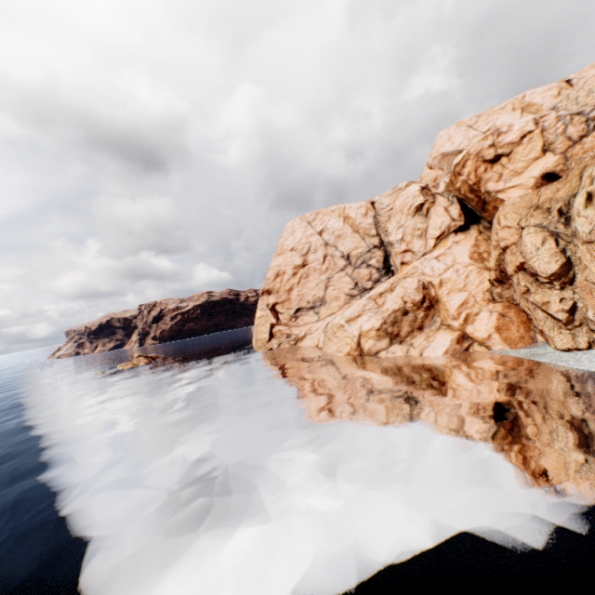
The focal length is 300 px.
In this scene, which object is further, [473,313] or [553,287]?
[473,313]

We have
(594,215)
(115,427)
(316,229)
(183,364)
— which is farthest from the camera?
(316,229)

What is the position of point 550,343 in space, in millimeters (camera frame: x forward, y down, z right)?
(24891, 3850, 21196)

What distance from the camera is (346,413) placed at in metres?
20.9

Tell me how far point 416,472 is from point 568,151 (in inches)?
1618

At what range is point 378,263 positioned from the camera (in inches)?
2307

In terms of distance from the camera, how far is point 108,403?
3541 cm

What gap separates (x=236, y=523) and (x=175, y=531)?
2.66 meters

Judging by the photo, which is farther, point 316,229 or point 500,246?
point 316,229

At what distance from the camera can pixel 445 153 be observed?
60.0 m

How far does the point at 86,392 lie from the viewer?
1720 inches

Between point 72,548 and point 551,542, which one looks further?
point 72,548

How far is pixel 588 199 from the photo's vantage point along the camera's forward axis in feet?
73.2

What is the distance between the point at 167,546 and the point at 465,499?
11.7 metres

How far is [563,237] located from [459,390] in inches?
591

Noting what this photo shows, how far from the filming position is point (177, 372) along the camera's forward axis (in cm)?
4706

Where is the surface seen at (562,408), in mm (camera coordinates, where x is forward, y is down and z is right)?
(16500, 6162, 14721)

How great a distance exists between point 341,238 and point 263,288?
20053 millimetres

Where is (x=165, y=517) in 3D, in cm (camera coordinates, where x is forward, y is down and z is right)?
(1338, 988, -591)

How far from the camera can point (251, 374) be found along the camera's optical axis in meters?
37.0

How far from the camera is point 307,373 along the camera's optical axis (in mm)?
32938

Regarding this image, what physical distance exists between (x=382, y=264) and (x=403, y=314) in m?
24.8

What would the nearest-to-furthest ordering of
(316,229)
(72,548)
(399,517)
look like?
1. (399,517)
2. (72,548)
3. (316,229)
